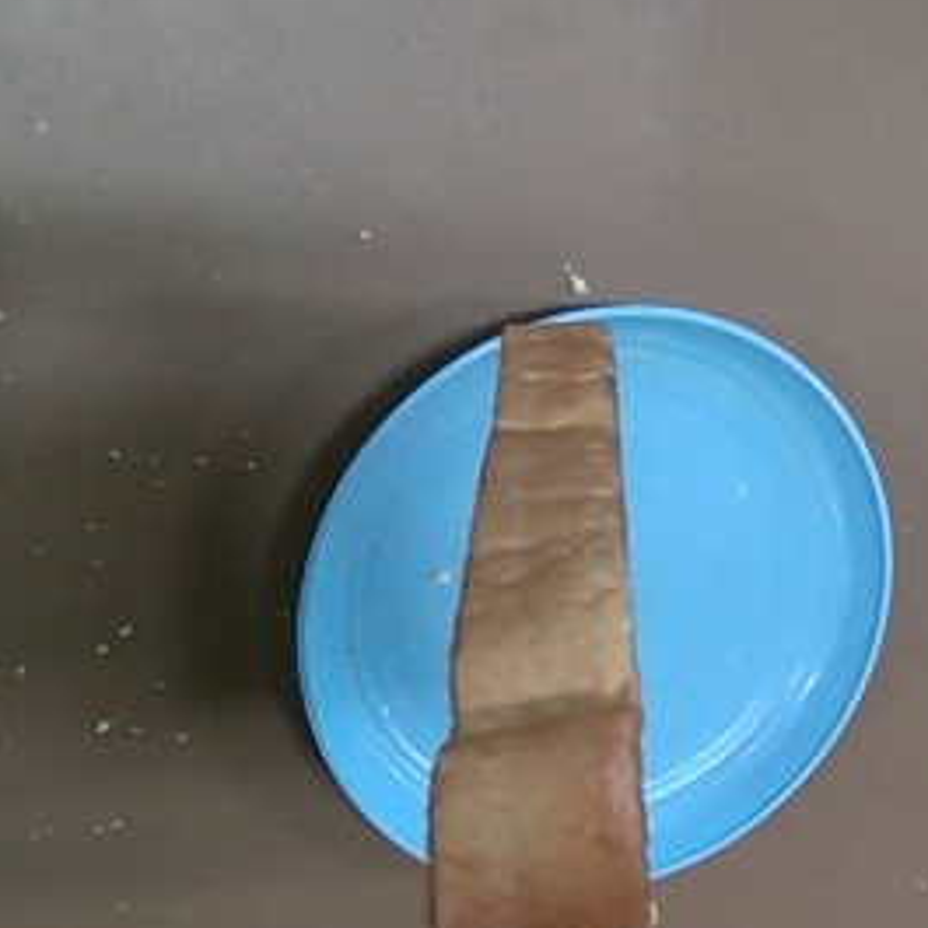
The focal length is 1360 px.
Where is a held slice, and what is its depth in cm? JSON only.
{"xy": [541, 688], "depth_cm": 13.9}
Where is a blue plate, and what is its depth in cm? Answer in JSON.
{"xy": [747, 558], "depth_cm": 46.1}
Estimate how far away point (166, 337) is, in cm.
37.7
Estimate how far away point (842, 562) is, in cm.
46.5
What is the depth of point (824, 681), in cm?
47.5
